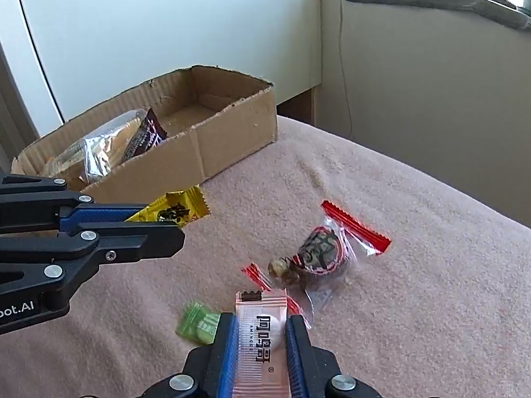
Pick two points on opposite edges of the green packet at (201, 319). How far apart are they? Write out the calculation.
Physical size ≈ 2.4 cm
Edges: (192, 340), (207, 306)
Size in pixels = sqrt((207 - 192)^2 + (340 - 306)^2) = 37 px
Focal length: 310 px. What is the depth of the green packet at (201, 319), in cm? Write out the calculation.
Distance from the camera = focal length * physical size / size in pixels = 310 * 2.4 / 37 = 20.1 cm
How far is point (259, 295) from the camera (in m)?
0.13
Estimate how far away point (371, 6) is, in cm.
48.2
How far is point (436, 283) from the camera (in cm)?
19.0
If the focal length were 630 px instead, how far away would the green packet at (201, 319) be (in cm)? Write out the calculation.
Distance from the camera = focal length * physical size / size in pixels = 630 * 2.4 / 37 = 40.9 cm
